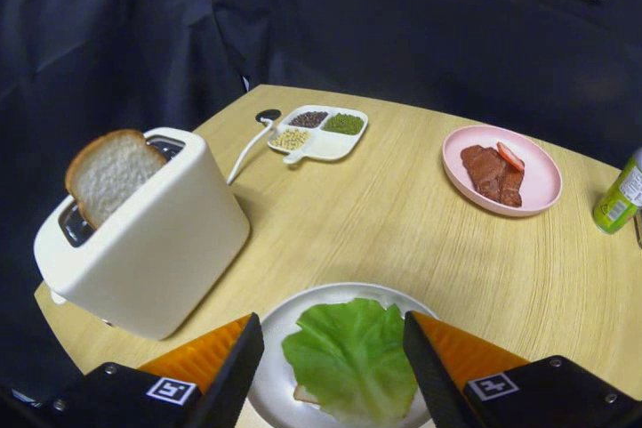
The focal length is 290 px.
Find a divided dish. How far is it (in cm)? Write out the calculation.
Pixel: (319, 133)
Edge pixels: (269, 137), (366, 129)
Span in pixels = sqrt((366 - 269)^2 + (137 - 129)^2) = 97 px
Actual span: about 17.3 cm
Distance from the camera = focal length * actual span / span in pixels = 290 * 17.3 / 97 = 51.7 cm
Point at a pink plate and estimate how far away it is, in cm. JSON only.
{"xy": [539, 185], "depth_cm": 38.0}
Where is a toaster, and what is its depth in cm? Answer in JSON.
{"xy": [148, 241], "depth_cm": 20.7}
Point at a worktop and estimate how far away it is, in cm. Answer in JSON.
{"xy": [397, 241], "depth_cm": 35.1}
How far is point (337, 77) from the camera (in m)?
0.77
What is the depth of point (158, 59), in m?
0.69
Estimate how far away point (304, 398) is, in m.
0.20
